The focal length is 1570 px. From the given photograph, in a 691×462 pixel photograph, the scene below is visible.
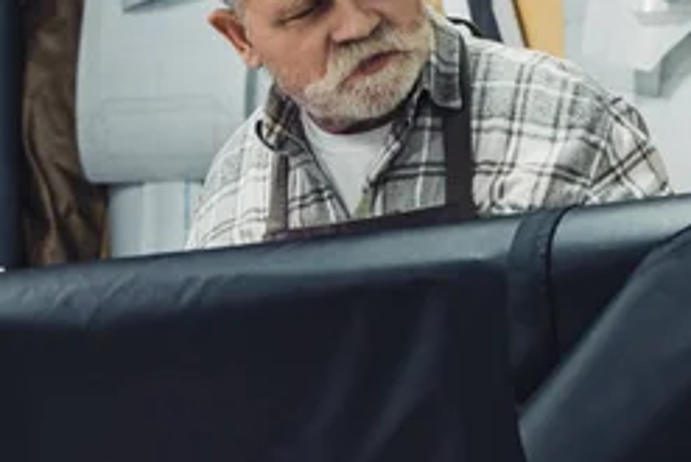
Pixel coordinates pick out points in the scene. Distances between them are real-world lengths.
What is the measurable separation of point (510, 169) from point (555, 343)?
2.59ft

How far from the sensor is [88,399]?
999 mm

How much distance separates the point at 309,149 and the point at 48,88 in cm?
117

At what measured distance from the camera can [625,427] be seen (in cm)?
77

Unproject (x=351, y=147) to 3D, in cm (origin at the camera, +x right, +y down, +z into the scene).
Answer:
(1, -9, 168)

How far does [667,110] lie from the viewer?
7.24 feet

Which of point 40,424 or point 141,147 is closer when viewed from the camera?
point 40,424

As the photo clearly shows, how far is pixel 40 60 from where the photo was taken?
2775mm

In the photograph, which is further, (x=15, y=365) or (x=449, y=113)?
(x=449, y=113)

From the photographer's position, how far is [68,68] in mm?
2773

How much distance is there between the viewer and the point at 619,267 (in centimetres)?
81

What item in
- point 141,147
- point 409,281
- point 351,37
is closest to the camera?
point 409,281

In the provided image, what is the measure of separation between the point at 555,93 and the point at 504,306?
82 cm

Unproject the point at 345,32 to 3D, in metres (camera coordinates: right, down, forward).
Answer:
(0.00, -0.20, 1.58)

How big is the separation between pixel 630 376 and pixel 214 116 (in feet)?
5.99

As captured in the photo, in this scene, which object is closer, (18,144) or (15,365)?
(15,365)

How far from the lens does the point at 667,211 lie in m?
0.81

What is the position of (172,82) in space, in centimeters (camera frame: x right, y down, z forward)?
(-28, -24, 258)

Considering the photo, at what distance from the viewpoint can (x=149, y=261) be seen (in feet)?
3.19

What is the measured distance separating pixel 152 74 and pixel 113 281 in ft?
5.41

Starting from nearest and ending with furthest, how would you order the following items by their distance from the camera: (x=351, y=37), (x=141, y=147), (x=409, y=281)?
1. (x=409, y=281)
2. (x=351, y=37)
3. (x=141, y=147)

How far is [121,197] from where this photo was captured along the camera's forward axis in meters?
2.70

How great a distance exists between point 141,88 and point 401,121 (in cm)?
103
